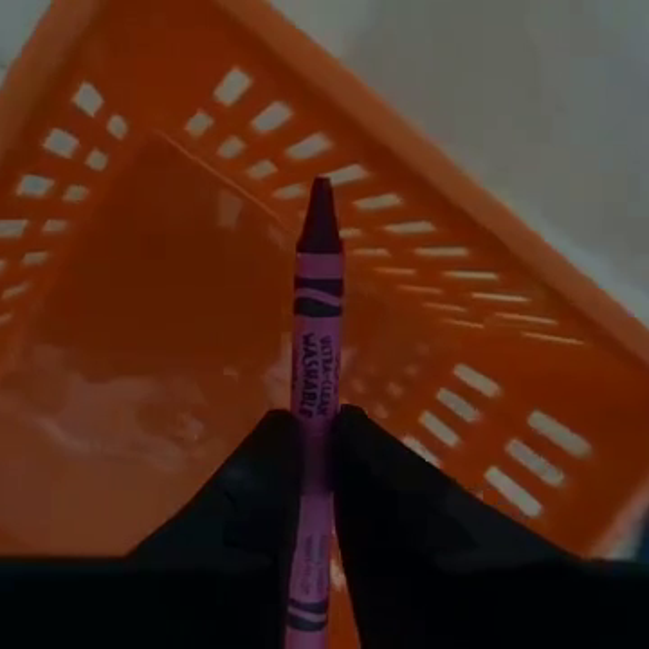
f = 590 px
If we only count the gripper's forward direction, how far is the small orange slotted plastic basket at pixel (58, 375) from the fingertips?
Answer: Close to 2.0 centimetres.
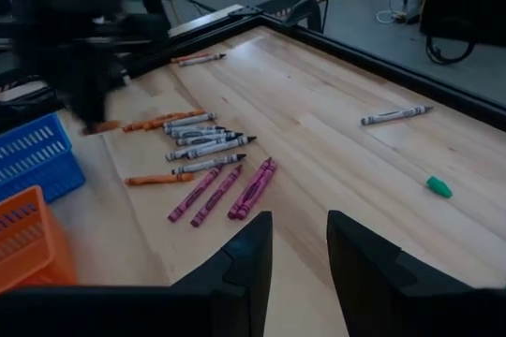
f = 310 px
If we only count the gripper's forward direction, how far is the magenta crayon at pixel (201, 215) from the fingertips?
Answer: Close to 18.5 centimetres.
